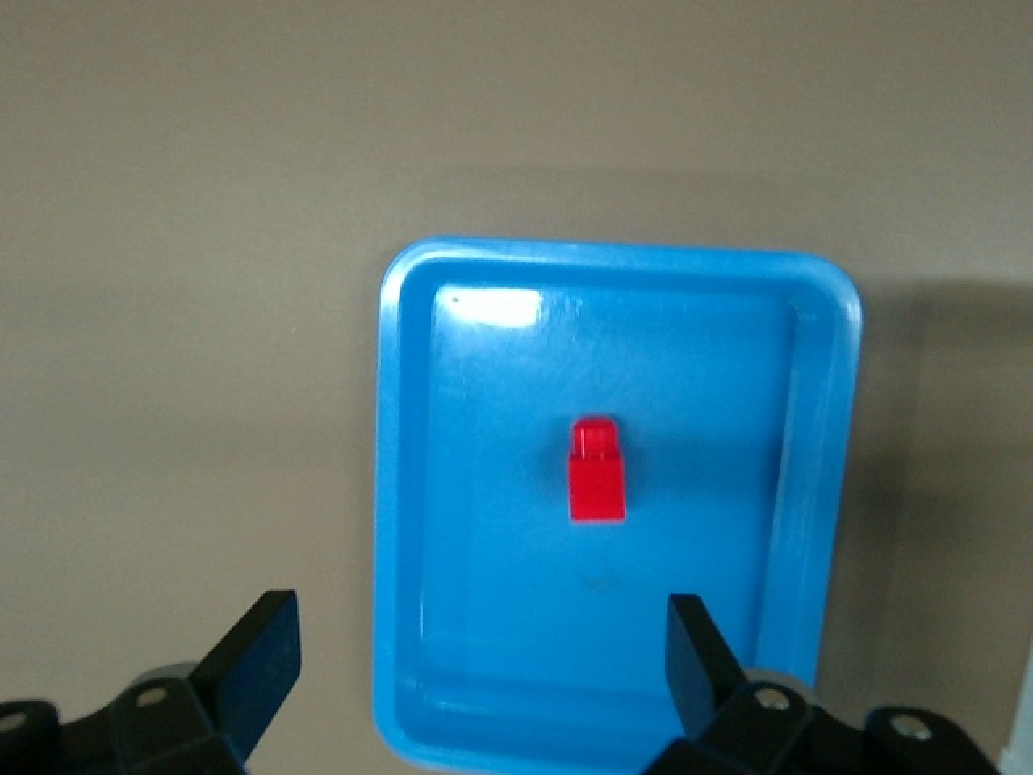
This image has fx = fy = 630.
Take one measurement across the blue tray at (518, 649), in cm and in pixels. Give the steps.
Actual span ≈ 26.2 cm
Edges: (377, 500), (835, 521)
Span in pixels = √((835 − 377)² + (521 − 500)²) = 458 px
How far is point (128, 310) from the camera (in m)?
0.402
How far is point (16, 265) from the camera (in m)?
0.405
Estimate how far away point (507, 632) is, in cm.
40.8
